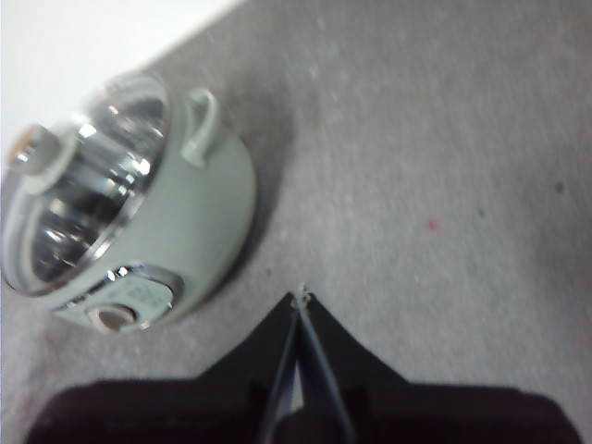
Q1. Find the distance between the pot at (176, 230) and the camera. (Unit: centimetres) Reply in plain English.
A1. Estimated at 35.4 cm.

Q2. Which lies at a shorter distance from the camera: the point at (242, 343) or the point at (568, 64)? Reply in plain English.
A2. The point at (242, 343), I think.

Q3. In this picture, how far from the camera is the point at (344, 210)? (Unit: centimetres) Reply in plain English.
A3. The point at (344, 210) sits about 38.1 cm away.

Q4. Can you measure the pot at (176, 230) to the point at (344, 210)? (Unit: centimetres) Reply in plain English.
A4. My estimate is 14.9 cm.

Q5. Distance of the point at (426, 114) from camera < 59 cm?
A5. Yes.

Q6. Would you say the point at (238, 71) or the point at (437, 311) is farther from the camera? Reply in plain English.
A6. That's the point at (238, 71).

